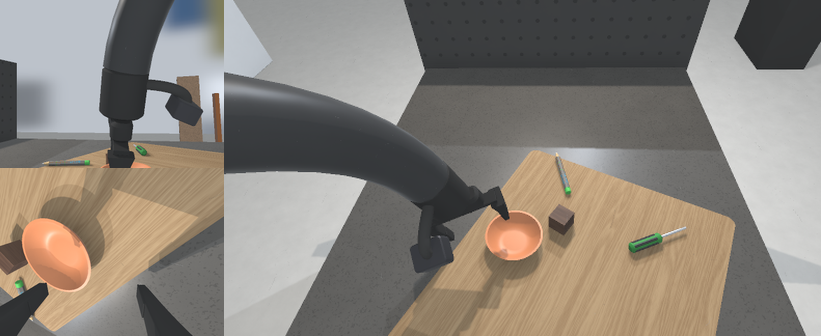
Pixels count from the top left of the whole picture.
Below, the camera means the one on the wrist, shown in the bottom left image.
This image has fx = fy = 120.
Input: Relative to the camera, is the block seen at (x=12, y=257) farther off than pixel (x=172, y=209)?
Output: Yep.
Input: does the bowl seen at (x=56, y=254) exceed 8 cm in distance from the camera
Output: Yep.
